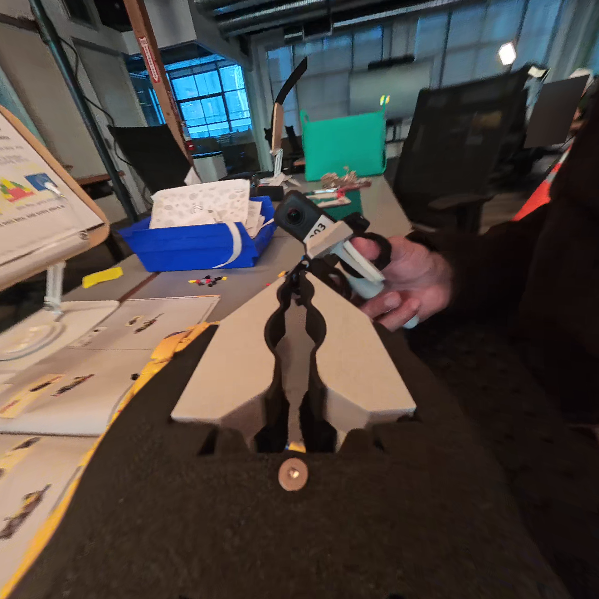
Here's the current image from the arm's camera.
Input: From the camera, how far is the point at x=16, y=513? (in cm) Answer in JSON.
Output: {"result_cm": 19.1}
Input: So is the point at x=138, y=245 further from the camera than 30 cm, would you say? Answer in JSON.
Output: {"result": true}
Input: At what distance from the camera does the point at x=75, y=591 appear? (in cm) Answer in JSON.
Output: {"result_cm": 3.7}
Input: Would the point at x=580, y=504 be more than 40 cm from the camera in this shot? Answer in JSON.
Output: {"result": false}
